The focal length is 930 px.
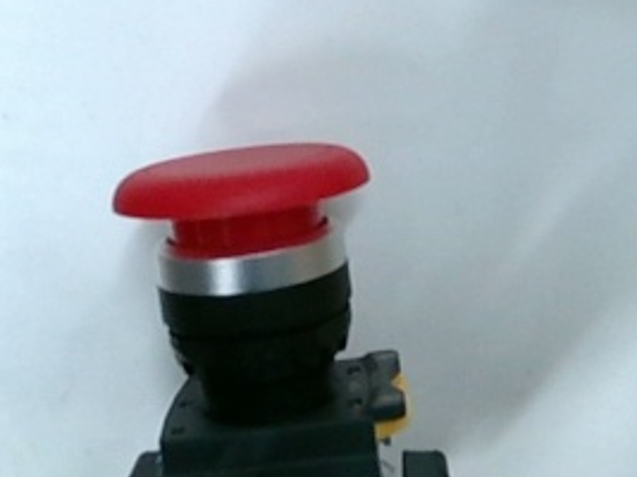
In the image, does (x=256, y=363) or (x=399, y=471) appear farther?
(x=399, y=471)

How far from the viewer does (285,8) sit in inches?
6.21

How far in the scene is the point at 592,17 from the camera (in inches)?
6.18

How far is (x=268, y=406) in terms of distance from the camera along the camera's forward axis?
14.2cm

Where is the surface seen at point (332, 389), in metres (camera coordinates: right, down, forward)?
(0.002, 0.023, 0.147)

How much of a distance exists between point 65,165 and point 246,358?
52 mm

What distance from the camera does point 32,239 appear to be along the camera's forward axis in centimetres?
16.6

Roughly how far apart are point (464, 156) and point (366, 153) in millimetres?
17

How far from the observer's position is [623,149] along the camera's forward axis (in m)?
0.161

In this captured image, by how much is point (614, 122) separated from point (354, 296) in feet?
0.182

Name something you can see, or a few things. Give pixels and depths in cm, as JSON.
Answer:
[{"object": "tray", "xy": [609, 44], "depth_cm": 15.8}, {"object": "red cap", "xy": [244, 187], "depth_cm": 13.5}]

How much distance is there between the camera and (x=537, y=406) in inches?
6.75

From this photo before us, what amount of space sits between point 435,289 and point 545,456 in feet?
0.126

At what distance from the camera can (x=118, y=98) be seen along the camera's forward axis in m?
0.162

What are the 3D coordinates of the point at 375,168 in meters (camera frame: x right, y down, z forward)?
(0.010, -0.013, 0.163)

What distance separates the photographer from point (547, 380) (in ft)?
0.558
